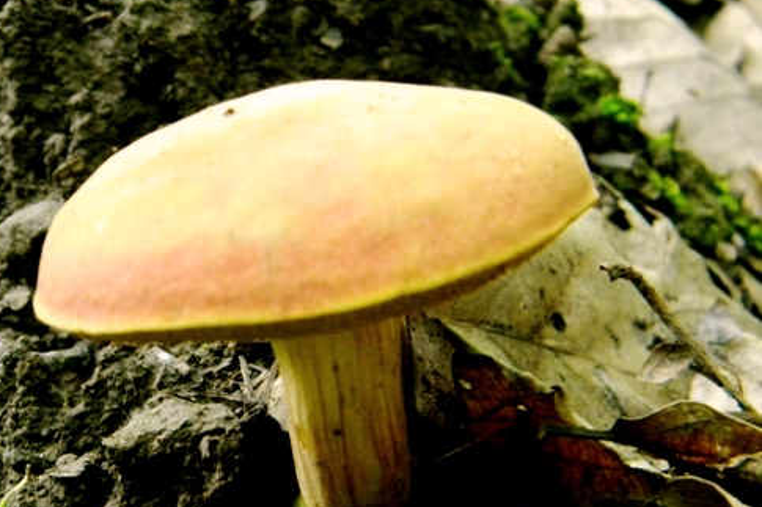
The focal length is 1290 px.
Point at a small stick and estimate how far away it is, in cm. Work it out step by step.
Location: (679, 331)
Edge pixels: (616, 264), (753, 412)
Size in pixels = √((753 - 616)² + (412 - 264)²) = 202 px
Actual size ≈ 3.0 cm
Depth = focal length · actual size / size in pixels = 1290 · 3.0 / 202 = 19.2 cm
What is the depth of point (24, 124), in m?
0.250
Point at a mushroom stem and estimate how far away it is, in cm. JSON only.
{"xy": [348, 430], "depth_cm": 18.0}
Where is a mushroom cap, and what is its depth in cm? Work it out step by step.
Location: (308, 212)
Edge pixels: (40, 269), (582, 156)
Size in pixels = √((582 - 40)² + (269 - 156)²) = 554 px
Actual size ≈ 6.4 cm
Depth = focal length · actual size / size in pixels = 1290 · 6.4 / 554 = 14.9 cm
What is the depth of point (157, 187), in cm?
15.5
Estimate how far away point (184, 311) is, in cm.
14.4
